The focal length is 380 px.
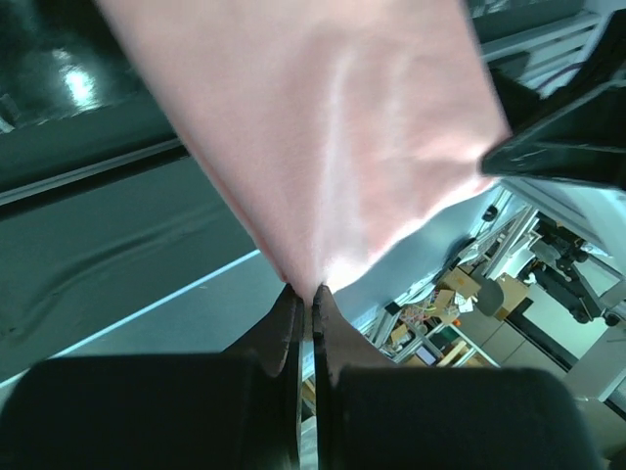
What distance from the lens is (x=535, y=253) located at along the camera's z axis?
1.381m

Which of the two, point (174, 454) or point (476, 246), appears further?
point (476, 246)

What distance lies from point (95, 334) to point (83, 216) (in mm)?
112

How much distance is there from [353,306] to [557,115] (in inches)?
19.59

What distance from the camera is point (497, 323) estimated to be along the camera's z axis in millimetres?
3810

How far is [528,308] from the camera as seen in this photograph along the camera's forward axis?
12.022 feet

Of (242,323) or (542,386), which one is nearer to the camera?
(542,386)

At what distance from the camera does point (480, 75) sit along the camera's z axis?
9.77 inches

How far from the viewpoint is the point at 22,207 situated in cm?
20.1

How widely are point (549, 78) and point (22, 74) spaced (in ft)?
2.291

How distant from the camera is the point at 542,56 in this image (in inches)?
21.09

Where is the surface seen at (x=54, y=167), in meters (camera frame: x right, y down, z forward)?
(-0.139, -0.038, 0.201)

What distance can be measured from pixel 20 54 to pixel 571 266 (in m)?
1.416

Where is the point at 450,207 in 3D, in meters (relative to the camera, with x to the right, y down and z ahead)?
(0.247, -0.057, 0.691)

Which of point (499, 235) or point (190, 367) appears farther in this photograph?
point (499, 235)

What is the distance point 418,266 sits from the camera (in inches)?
31.23

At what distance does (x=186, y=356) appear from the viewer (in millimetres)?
34
